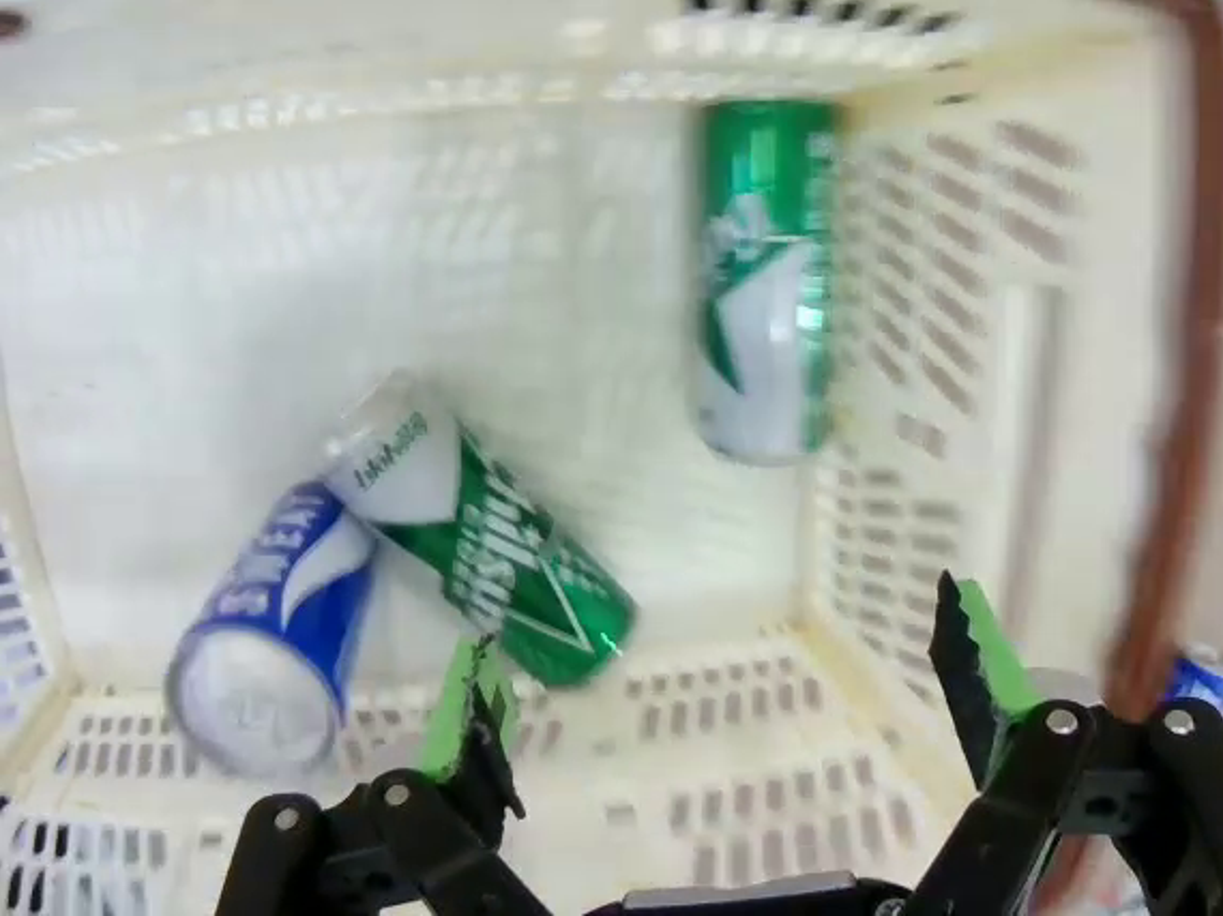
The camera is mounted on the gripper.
Would pushing the green can at <410, 470> away from the blue can at <1206, 674> send it rightward in this image?
(A) yes
(B) no
Answer: B
From the camera's view, which way should the blue can at <1206, 674> be slid if it is meant to get closer to the green can at <410, 470> sideways: right or left?
(A) left
(B) right
Answer: A
A robot reported the blue can at <1206, 674> as the more distant object compared with the green can at <410, 470>. Was that report accurate?
(A) no
(B) yes
Answer: B
A robot ignoring depth compares the image sizes of the blue can at <1206, 674> and the green can at <410, 470>. Would it overestimate or underestimate the true size of the green can at <410, 470> relative to the blue can at <1206, 674>?
(A) overestimate
(B) underestimate
Answer: A
